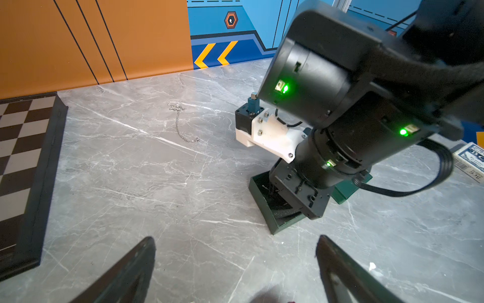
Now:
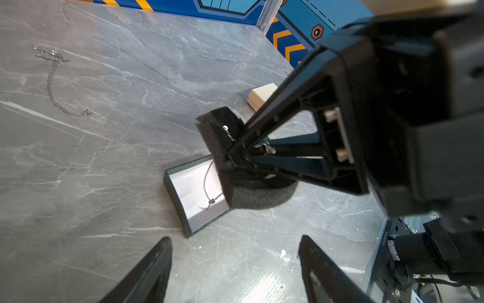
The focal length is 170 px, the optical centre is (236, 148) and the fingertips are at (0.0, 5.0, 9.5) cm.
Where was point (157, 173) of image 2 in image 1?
[243, 180]
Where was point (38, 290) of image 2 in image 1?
[180, 249]
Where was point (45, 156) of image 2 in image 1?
[178, 168]
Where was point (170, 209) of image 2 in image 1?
[255, 208]
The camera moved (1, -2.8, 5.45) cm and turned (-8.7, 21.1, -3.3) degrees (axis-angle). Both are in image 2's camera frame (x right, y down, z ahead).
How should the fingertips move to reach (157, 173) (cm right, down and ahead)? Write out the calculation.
Same point in image 1: (243, 180)
Lens distortion: small
Corrected for the turn = (243, 180) rotated by (8.7, -21.1, 3.3) degrees = (177, 153)
Shift in x = 177 − 157 = 20 px
Pixels from centre = 177 − 236 = -59 px
Depth = (focal length × move right − pixels from centre × move ahead) ÷ shift = (170 × 1 − (-59) × 5.45) ÷ 20 = (170 − (-321.55)) ÷ 20 = 491.55 ÷ 20 = 24.6 cm
Right of the camera ≈ -11.5 cm
Down from the camera ≈ 3.4 cm
From the fingertips = (right, down, depth) − fingertips = (-11.5, 3.4, 24.6) − (0.0, 5.0, 9.5) = (-11.5, -1.6, 15.1) cm
Between the fingers? no
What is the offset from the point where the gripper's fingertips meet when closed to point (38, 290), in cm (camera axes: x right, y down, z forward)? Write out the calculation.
Same point in image 1: (180, 249)
Lens distortion: small
Corrected for the turn = (180, 249) rotated by (8.7, -21.1, 3.3) degrees = (99, 229)
Shift in x = 99 − 38 = 61 px
Pixels from centre = 99 − 236 = -137 px
Depth = (focal length × move right − pixels from centre × move ahead) ÷ shift = (170 × 1 − (-137) × 5.45) ÷ 61 = (170 − (-746.65)) ÷ 61 = 916.65 ÷ 61 = 15.0 cm
Right of the camera ≈ -17.6 cm
Down from the camera ≈ 11.8 cm
From the fingertips = (right, down, depth) − fingertips = (-17.6, 11.8, 15.0) − (0.0, 5.0, 9.5) = (-17.6, 6.8, 5.5) cm
Between the fingers? no
